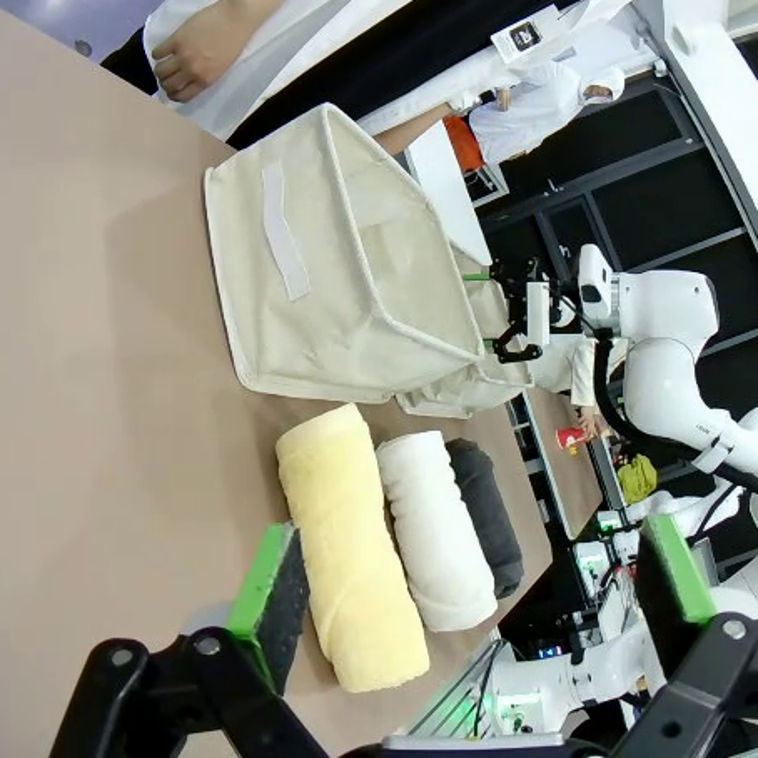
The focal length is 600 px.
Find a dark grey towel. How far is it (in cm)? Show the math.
Pixel: (473, 466)
Opposite edges: (463, 440), (513, 591)
Size in the image = √((513 − 463)² + (591 − 440)²) = 159 px
Real size ≈ 20.5 cm
Depth = focal length × real size ÷ size in the image = 600 × 20.5 ÷ 159 = 77.4 cm
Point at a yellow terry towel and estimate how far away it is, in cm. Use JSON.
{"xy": [369, 628], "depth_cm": 41.5}
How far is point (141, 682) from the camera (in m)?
0.08
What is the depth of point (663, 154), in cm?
444.7
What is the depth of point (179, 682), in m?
0.09
